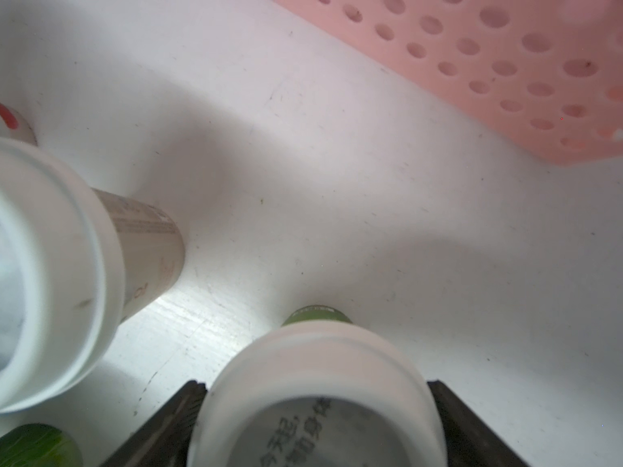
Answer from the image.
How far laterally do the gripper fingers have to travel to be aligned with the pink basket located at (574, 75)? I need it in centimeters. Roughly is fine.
Right 8 centimetres
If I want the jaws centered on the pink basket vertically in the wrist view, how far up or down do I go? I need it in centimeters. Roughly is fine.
Up 9 centimetres
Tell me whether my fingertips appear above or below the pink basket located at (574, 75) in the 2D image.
Below
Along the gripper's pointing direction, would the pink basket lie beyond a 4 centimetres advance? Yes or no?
No
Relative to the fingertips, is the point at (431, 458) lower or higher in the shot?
Lower
